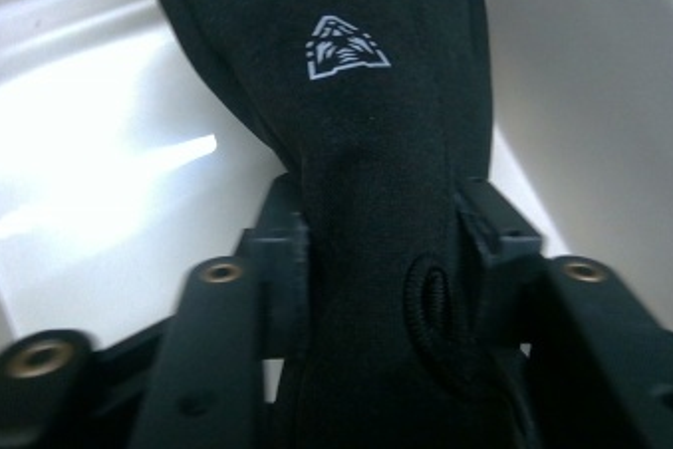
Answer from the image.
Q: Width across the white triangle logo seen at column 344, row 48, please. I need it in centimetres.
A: 1.5
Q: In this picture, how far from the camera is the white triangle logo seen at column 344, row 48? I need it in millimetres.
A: 96
